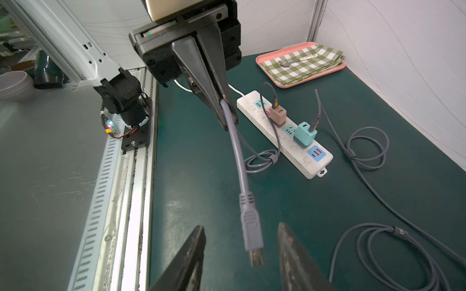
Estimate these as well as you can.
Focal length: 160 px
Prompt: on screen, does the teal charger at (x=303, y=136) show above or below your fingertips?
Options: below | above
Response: above

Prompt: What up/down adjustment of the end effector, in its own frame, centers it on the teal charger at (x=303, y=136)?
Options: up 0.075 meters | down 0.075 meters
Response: down 0.075 meters

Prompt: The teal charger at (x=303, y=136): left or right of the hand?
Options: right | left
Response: right

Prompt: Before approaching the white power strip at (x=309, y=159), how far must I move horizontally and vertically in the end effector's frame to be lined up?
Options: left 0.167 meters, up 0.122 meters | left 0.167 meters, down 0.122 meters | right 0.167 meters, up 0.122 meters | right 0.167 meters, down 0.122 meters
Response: right 0.167 meters, down 0.122 meters

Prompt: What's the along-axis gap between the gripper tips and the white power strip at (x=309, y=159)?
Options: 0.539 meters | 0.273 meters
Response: 0.273 meters

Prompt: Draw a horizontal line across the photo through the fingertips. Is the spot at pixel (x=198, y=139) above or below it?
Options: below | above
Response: above

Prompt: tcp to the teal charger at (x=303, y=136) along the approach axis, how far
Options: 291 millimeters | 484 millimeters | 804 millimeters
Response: 291 millimeters

